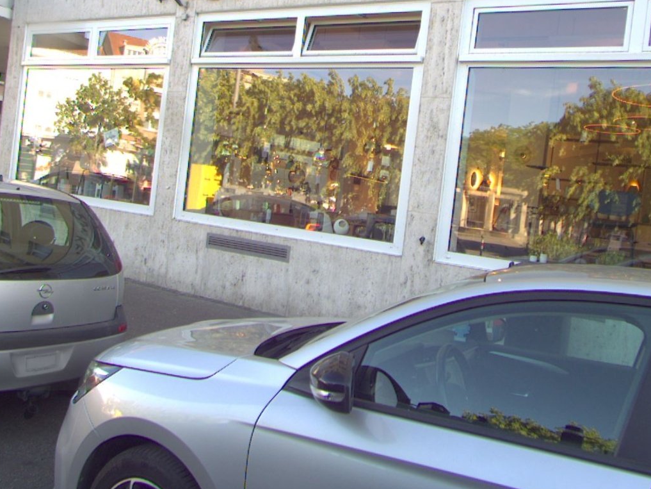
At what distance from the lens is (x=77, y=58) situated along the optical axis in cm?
927

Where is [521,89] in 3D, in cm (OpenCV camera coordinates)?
(354, -269, 1129)

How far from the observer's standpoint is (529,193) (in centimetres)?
1124

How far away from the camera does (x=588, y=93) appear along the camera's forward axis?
31.2ft

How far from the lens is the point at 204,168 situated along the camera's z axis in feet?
28.0

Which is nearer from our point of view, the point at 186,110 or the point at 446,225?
the point at 446,225

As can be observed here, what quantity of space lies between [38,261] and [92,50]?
6.38 metres

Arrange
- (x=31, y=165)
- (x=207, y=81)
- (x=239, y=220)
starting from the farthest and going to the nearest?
(x=31, y=165) > (x=207, y=81) > (x=239, y=220)

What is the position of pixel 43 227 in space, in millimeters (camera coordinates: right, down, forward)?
(-1678, -96, 3759)

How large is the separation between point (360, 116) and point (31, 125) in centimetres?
582

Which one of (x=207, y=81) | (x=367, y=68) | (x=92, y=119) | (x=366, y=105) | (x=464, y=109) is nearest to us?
(x=464, y=109)

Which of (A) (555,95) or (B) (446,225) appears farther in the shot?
(A) (555,95)

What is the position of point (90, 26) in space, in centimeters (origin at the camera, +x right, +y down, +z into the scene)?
(-345, -309, 914)

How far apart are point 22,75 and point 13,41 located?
56 centimetres

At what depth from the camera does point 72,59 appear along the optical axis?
10710 mm

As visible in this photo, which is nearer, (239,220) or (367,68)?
(367,68)

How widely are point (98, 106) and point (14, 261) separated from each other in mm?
8199

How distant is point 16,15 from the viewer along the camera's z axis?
9958 mm

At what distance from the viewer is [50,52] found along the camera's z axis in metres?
10.3

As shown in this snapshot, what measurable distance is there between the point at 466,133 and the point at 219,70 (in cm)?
334

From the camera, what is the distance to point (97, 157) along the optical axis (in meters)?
9.50

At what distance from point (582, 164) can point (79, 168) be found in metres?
14.4

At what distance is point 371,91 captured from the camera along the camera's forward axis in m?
12.3
